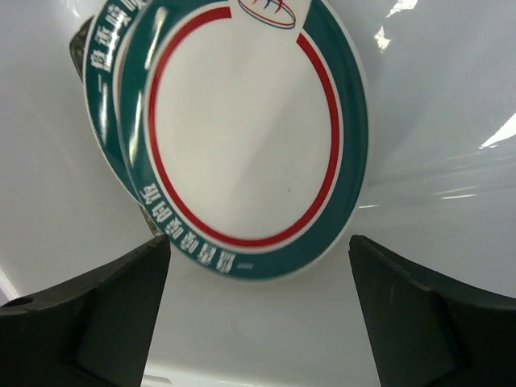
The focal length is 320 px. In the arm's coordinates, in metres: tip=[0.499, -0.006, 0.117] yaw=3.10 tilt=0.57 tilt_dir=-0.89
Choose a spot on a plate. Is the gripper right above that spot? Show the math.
Plate: at (111, 24)
Spot straight below the gripper: (318, 165)
Error right in the picture ≈ -0.141 m
Error up in the picture ≈ 0.101 m
Picture right, in the arm's axes = (cos(yaw), sin(yaw)) = (cos(3.10), sin(3.10)) = (-0.999, 0.042)
Picture up, in the arm's axes = (-sin(yaw), cos(yaw)) = (-0.042, -0.999)
Move = error right × picture right + error up × picture up = -0.141 × (-0.999, 0.042) + 0.101 × (-0.042, -0.999) = (0.137, -0.107) m
New position = tip + move = (0.499, -0.006) + (0.137, -0.107) = (0.636, -0.113) m
Distance to move = √(0.137² + (-0.107)²) = 0.174 m
Lined up (within 0.02 m)? 0.174 ≥ 0.02, so no
